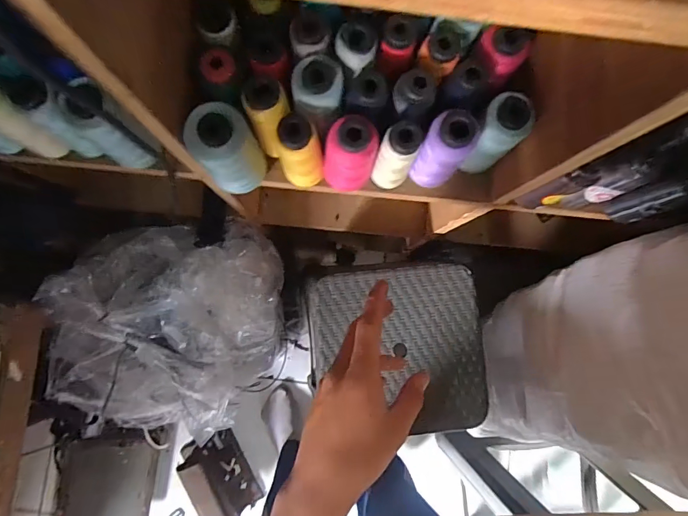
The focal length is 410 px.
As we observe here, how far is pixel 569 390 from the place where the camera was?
0.53 m

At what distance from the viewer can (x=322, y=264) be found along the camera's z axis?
1103mm

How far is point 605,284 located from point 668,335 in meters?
0.11

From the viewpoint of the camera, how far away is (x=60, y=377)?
0.70 m

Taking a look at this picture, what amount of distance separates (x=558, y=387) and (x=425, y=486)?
2.066 ft

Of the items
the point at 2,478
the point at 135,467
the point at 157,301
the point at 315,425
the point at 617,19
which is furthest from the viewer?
the point at 135,467

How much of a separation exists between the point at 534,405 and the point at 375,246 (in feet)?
2.13

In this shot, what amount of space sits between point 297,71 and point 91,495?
1.09 metres

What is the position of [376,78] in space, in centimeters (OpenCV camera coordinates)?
(2.9, -16.0, 36.4)

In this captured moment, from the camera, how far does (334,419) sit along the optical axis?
0.912 ft

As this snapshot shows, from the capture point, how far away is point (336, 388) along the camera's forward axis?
0.29 metres

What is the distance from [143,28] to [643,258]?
49.8cm

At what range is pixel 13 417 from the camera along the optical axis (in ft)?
1.30

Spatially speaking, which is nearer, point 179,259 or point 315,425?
point 315,425

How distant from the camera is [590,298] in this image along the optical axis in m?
0.50

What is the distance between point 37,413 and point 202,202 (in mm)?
671

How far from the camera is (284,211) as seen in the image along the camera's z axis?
2.511ft

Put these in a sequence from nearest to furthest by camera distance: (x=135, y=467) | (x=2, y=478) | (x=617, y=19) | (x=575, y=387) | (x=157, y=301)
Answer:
1. (x=617, y=19)
2. (x=2, y=478)
3. (x=575, y=387)
4. (x=157, y=301)
5. (x=135, y=467)

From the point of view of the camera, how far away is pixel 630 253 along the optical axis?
44.6cm

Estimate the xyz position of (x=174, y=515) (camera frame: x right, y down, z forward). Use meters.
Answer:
(-0.437, 0.666, 1.052)

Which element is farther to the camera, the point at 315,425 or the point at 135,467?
the point at 135,467

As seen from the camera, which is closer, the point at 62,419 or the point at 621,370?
the point at 621,370

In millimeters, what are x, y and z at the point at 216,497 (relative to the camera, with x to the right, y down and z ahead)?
(-290, 545, 925)
